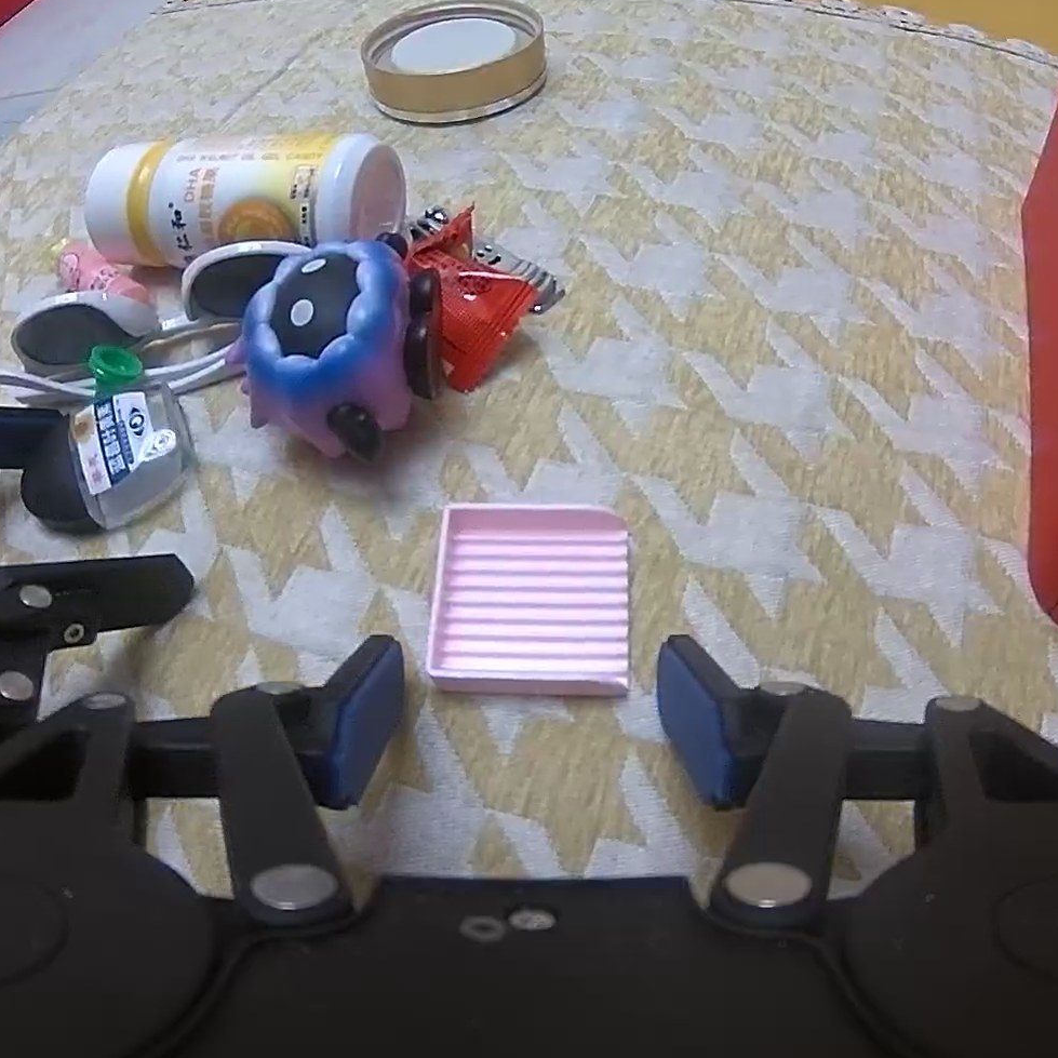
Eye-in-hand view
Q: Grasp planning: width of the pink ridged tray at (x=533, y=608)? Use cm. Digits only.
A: 4.3
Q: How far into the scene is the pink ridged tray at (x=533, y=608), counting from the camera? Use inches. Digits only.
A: 6.9
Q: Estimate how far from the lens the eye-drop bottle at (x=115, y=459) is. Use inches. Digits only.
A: 7.7
